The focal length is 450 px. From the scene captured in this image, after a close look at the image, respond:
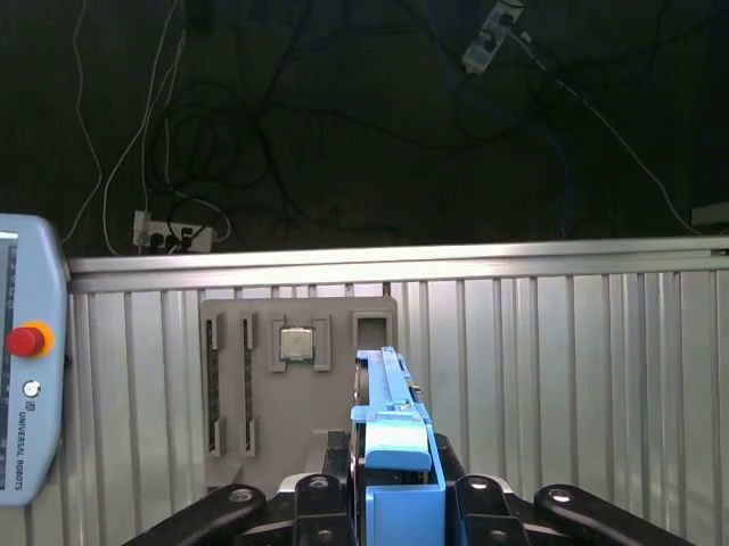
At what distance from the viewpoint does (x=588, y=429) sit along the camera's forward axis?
1.622 feet

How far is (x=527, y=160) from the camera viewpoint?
133.6 centimetres

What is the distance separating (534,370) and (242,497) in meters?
0.45

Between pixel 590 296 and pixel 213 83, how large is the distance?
48.32 inches

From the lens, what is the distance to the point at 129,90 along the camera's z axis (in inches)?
51.82

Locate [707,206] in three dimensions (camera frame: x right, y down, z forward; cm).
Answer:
(102.6, -21.7, 133.1)

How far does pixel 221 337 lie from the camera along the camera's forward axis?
1.536ft

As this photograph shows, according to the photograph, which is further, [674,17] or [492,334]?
[674,17]

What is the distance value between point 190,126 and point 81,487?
1.09 m

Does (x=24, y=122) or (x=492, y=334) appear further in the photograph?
(x=24, y=122)

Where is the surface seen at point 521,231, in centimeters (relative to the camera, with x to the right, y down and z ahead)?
(46.8, -14.2, 134.4)

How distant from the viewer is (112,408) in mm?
487

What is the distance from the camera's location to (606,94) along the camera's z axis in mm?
1330

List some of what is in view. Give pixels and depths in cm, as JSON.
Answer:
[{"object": "processor chip", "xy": [297, 340], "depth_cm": 46.6}, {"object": "disk", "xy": [387, 398], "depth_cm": 15.8}, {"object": "grey fixture plate", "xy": [256, 432], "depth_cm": 46.9}, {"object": "ribbed metal table", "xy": [570, 374], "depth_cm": 49.3}, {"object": "teach pendant", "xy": [23, 374], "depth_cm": 44.7}]

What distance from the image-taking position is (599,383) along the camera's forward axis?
0.49 metres

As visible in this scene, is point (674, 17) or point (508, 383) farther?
point (674, 17)

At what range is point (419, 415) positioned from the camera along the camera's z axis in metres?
0.14

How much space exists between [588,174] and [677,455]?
40.88 inches
